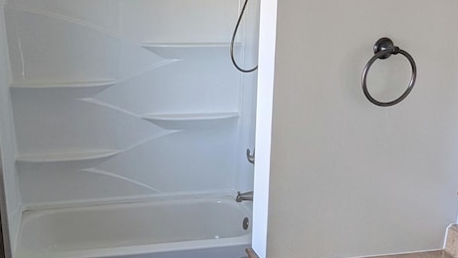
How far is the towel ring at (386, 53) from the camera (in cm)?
161.8
